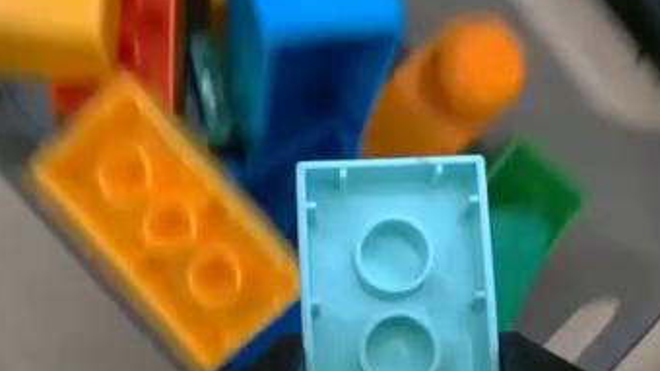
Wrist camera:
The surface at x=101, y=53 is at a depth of 14.4 centimeters.
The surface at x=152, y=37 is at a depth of 17.0 centimeters.
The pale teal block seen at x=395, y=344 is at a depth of 9.9 centimeters.
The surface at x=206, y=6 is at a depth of 19.0 centimeters.
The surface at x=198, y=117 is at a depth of 18.7 centimeters.
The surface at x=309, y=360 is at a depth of 9.6 centimeters.
